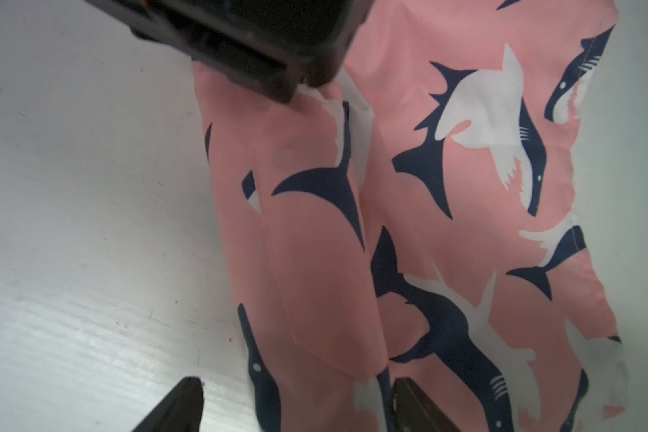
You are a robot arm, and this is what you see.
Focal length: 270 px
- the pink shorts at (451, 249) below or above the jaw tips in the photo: above
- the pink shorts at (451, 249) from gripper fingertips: 143 mm
